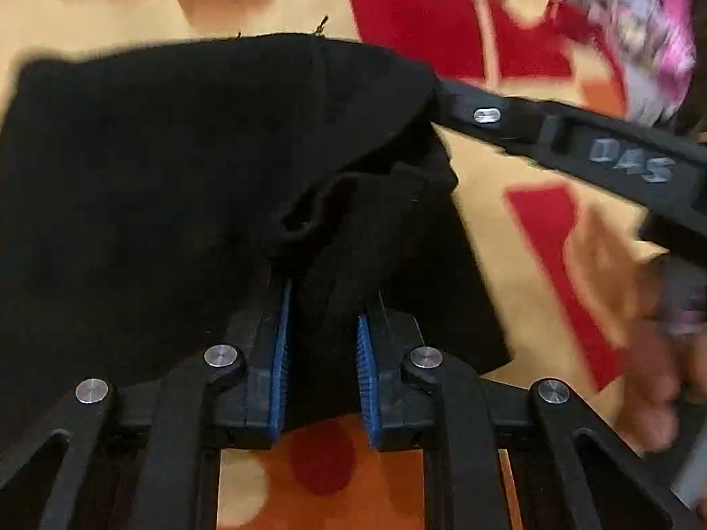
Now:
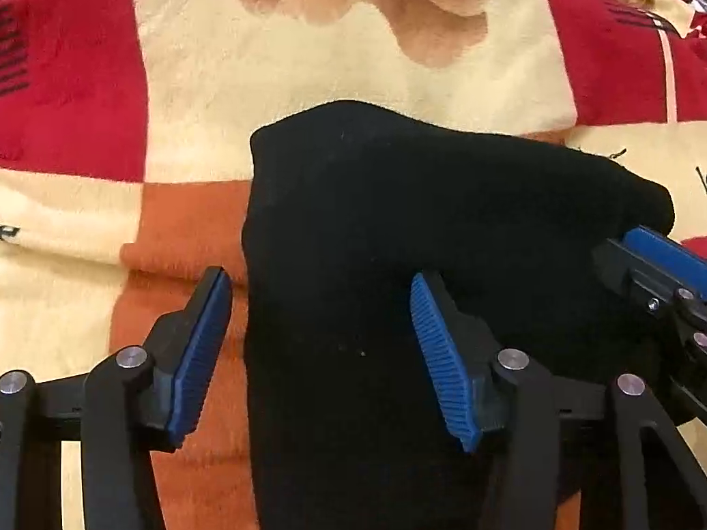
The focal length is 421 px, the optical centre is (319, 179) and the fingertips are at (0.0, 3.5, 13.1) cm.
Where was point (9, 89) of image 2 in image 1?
out of view
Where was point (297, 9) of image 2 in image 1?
out of view
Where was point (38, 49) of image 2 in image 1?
out of view
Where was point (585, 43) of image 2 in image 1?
[384, 12]
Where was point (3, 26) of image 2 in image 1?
out of view
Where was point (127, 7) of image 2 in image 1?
out of view
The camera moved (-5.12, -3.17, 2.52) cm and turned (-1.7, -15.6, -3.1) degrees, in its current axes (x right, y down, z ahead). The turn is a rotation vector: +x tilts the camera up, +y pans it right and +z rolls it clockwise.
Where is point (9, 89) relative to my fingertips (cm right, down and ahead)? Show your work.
Match in image 1: out of view, so can't triangulate
Depth: about 20.5 cm
Right of the camera: about -19.2 cm
Down from the camera: about -5.6 cm
Offset = (right, down, depth) - fingertips = (-19.2, -5.6, 20.5) - (0.0, 3.5, 13.1) = (-19.2, -9.1, 7.4) cm
Between the fingers? no
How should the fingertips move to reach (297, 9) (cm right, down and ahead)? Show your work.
Match in image 1: out of view, so can't triangulate
Depth: about 20.7 cm
Right of the camera: about -1.1 cm
Down from the camera: about -8.9 cm
Offset = (right, down, depth) - fingertips = (-1.1, -8.9, 20.7) - (0.0, 3.5, 13.1) = (-1.1, -12.4, 7.6) cm
Between the fingers? no
